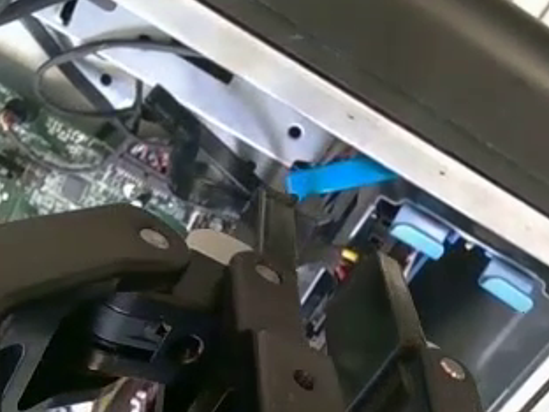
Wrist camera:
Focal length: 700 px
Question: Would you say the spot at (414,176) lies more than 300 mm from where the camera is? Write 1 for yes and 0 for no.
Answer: 0

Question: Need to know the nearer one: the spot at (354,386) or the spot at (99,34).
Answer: the spot at (354,386)

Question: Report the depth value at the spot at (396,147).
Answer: approx. 182 mm

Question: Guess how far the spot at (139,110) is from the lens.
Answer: approx. 341 mm

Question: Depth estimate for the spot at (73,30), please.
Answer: approx. 256 mm

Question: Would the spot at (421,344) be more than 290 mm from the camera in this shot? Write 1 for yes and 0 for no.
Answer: 0

